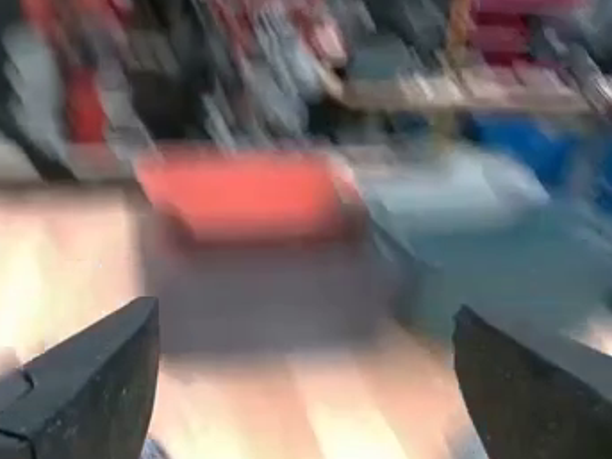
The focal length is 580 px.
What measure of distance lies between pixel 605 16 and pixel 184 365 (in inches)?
204.39

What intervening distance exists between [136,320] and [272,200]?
56.0cm

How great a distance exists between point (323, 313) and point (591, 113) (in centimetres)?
282.1

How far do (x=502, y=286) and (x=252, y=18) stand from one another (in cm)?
203.0

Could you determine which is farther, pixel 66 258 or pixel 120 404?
pixel 66 258

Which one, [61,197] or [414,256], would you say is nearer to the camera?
[414,256]

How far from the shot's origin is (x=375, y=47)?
7.489 ft

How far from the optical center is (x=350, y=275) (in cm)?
40.2

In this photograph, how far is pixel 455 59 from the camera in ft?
9.628

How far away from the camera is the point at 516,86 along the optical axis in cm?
268.3

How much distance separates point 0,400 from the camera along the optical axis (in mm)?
63

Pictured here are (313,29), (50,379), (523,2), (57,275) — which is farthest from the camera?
(523,2)

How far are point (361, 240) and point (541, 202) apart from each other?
0.201 meters

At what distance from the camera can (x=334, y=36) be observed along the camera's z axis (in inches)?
95.01

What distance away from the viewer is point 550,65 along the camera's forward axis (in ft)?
9.886

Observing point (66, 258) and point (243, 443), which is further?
point (66, 258)

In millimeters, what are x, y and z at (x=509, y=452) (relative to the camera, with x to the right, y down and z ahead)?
(30, 33, 90)

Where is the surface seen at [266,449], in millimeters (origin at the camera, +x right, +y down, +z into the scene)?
(-23, 126, 333)

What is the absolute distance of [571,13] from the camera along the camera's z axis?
4.294 meters

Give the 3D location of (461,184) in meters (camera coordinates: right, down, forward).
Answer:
(0.180, -0.053, 0.697)

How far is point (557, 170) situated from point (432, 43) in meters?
0.968

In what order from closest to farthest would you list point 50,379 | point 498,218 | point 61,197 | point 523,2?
point 50,379, point 498,218, point 61,197, point 523,2

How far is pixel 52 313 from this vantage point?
44.3 cm
